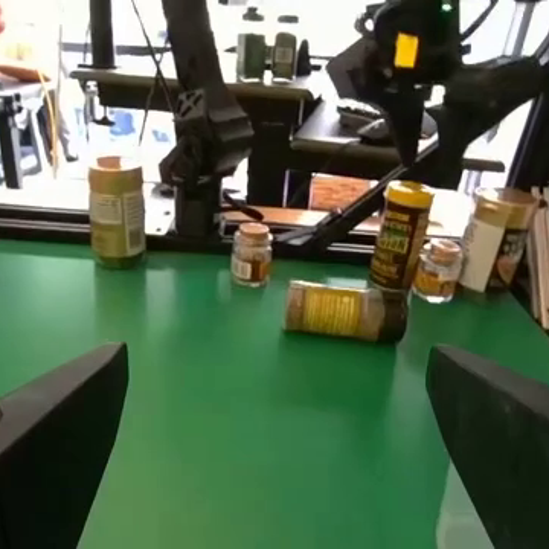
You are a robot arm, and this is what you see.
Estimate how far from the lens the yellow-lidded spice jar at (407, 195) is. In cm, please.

approx. 48.4 cm

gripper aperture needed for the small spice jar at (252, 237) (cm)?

approx. 3.9 cm

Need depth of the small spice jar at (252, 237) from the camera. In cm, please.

approx. 49.7 cm

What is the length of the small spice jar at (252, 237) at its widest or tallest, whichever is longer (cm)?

approx. 6.4 cm

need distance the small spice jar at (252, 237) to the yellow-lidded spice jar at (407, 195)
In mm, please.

approx. 158 mm

